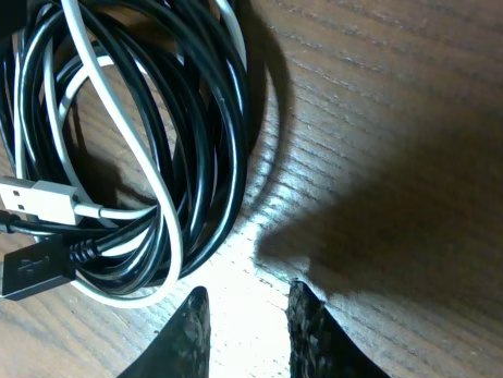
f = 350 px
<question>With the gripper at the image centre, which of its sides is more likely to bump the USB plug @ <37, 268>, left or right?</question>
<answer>left</answer>
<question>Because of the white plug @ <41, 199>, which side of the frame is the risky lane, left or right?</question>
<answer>left</answer>
